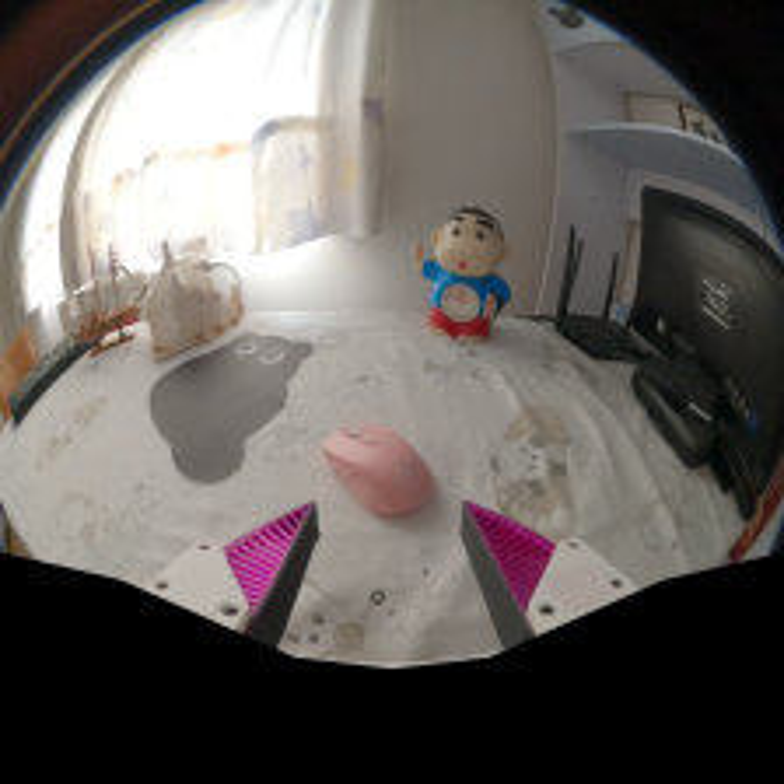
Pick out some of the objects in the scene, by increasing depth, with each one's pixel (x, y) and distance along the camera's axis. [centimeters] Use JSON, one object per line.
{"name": "pink computer mouse", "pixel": [376, 463], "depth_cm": 24.3}
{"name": "gray mouse pad", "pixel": [204, 407], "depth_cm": 32.5}
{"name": "white fabric bag", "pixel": [183, 309], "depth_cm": 40.3}
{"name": "cartoon boy figurine", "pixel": [467, 295], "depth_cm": 46.3}

